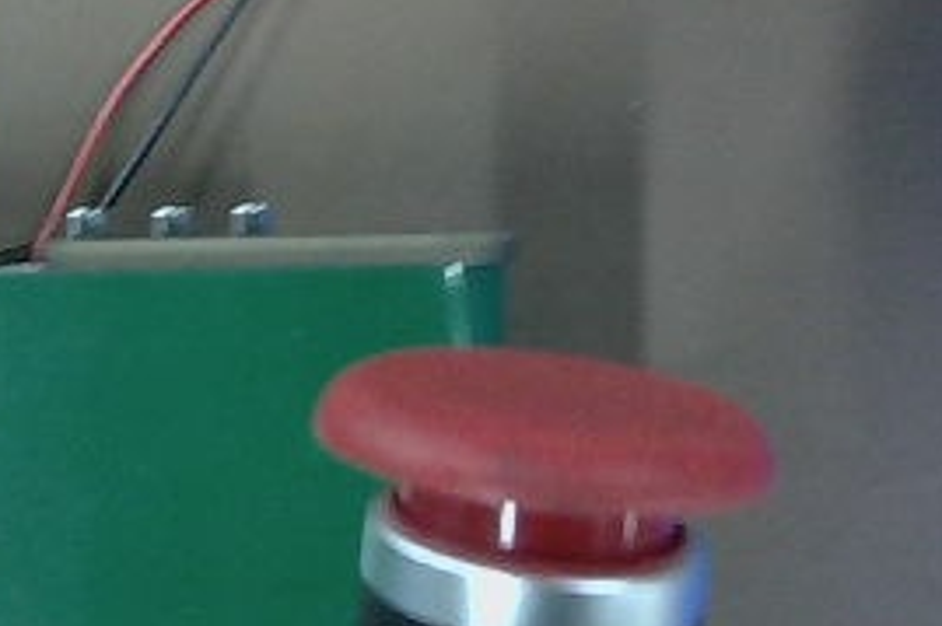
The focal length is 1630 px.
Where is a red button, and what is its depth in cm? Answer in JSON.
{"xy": [548, 445], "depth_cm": 14.4}
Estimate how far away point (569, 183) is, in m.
0.388
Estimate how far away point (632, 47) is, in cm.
38.7
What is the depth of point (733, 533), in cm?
39.0
